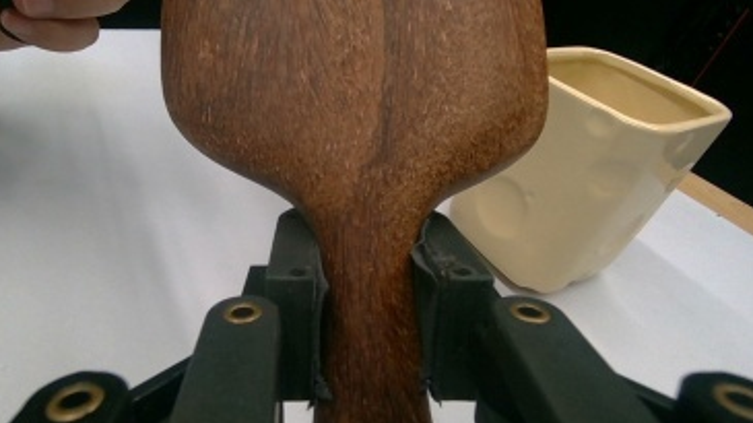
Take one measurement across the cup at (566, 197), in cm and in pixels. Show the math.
Actual size: about 13.2 cm
Opposite edges: (512, 282), (649, 68)
Apparent size = sqrt((649 - 512)^2 + (282 - 68)^2) = 254 px
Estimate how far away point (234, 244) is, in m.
0.25
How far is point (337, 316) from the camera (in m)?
0.08
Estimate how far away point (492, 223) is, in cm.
24.7
